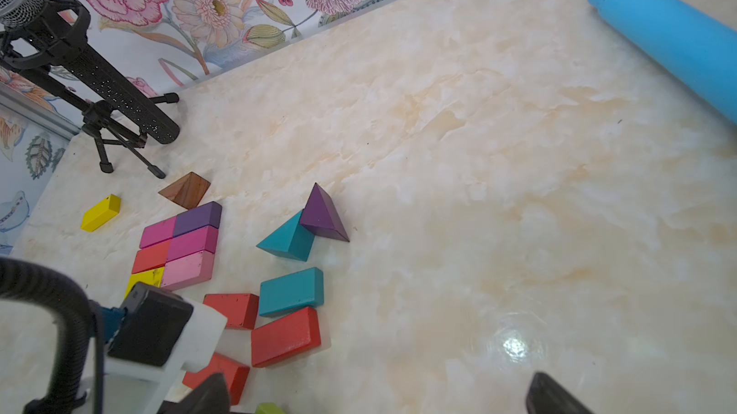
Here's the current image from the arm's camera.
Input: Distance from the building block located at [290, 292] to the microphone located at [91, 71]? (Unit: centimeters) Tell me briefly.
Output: ~38.2 cm
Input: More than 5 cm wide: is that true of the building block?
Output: No
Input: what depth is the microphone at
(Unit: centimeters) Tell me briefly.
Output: About 38.4 cm.
